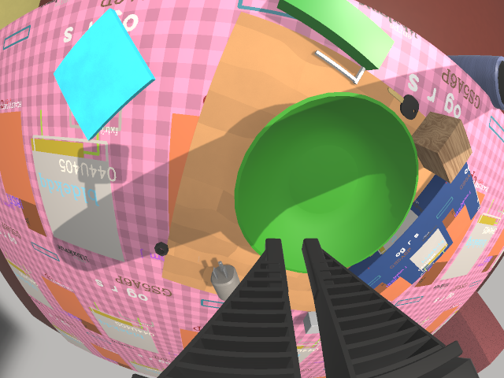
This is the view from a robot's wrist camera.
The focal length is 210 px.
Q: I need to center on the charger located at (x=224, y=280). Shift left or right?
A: Left.
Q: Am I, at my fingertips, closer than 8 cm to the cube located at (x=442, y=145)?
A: Nope.
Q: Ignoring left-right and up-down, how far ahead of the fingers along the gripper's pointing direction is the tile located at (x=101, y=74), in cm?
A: 10.5 cm.
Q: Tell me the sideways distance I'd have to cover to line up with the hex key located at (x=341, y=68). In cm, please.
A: Right by 6.1 cm.
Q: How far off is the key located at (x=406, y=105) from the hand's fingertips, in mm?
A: 203 mm.
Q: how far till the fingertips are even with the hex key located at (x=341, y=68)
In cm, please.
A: 11.6 cm.
